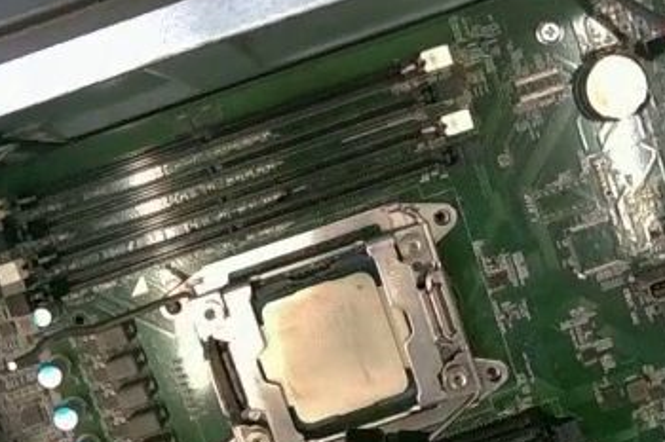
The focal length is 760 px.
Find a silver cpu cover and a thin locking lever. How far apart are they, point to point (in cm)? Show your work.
Silver cpu cover: at (422, 304), depth ≈ 24.5 cm
Thin locking lever: at (116, 319), depth ≈ 24.9 cm
Gap in the image plane ≈ 10.1 cm
Depth gap = 24.9 − 24.5 = 0.4 cm
Total distance = √(gap in the image plane² + depth gap²) = √(10.1² + 0.4²) = 10.1 cm
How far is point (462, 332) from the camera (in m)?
0.247
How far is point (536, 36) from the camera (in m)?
0.246
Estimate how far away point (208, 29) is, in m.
0.100
